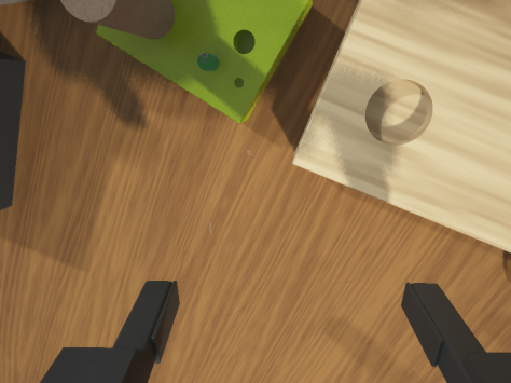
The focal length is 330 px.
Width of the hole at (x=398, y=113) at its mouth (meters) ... 0.028
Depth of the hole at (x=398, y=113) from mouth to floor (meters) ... 0.008
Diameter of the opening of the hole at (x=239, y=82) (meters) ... 0.005
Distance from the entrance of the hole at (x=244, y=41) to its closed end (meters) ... 0.010
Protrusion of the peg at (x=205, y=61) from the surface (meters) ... 0.008
